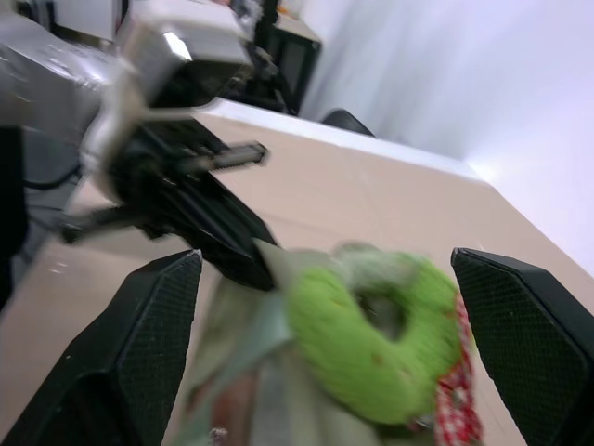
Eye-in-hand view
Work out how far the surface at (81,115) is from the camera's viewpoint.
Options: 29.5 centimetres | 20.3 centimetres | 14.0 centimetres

20.3 centimetres

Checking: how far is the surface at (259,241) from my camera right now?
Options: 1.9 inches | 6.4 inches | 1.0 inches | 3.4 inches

6.4 inches

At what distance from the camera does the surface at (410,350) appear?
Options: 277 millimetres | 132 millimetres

132 millimetres

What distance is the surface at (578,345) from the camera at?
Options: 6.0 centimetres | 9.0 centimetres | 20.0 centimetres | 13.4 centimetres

6.0 centimetres

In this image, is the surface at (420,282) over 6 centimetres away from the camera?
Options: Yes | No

Yes

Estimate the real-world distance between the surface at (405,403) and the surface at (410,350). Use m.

0.018 metres

